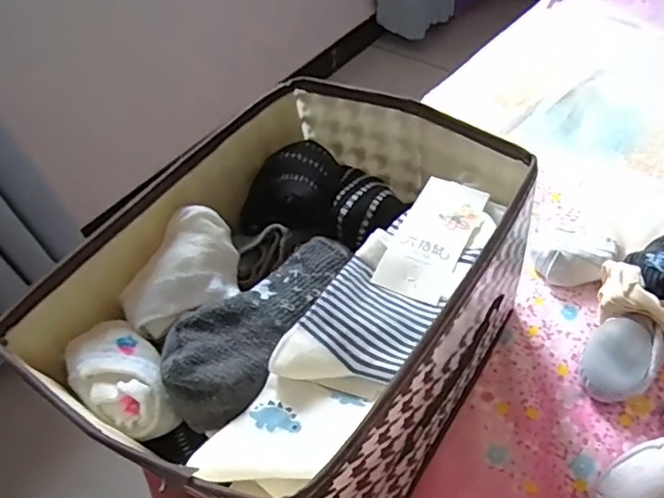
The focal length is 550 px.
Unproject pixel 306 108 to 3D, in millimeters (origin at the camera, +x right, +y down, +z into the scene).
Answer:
(-16, -105, 450)

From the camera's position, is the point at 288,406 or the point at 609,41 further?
the point at 609,41

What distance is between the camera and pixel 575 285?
454 mm

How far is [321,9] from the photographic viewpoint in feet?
5.632

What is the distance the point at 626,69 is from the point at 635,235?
29.4cm

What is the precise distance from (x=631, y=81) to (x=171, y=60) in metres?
0.832

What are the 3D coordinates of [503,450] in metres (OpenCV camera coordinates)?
(0.124, 0.146, 0.369)

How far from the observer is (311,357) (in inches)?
11.59

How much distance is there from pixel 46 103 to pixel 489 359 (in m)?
0.912

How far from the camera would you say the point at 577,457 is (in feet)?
1.177

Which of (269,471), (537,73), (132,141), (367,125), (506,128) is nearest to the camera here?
(269,471)

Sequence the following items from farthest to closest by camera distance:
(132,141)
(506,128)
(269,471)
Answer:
(132,141), (506,128), (269,471)

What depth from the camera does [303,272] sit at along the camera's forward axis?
1.176 ft

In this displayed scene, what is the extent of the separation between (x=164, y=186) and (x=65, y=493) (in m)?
1.026

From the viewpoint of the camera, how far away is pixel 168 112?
1.254 meters

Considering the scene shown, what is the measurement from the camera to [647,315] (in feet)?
1.248

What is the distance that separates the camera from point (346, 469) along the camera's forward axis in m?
0.240

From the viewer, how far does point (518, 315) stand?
44.5 centimetres

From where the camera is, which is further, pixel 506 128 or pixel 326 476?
pixel 506 128

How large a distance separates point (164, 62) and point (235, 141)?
0.800m

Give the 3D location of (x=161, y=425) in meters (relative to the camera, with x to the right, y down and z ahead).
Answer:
(-0.094, 0.101, 0.317)

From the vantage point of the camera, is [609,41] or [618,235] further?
[609,41]

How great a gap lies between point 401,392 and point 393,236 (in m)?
0.117
